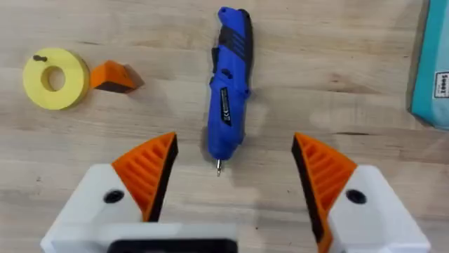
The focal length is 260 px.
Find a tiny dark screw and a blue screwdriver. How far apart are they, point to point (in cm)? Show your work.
Tiny dark screw: at (38, 58), depth: about 35.6 cm
Blue screwdriver: at (233, 51), depth: about 33.5 cm
Gap across the image: about 27.0 cm
Depth gap = 35.6 - 33.5 = 2.1 cm
Distance = sqrt(gap across the image^2 + depth gap^2) = sqrt(27.0^2 + 2.1^2) = 27.1 cm
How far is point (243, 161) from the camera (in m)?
0.378
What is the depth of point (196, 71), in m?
0.375
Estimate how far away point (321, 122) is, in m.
0.373
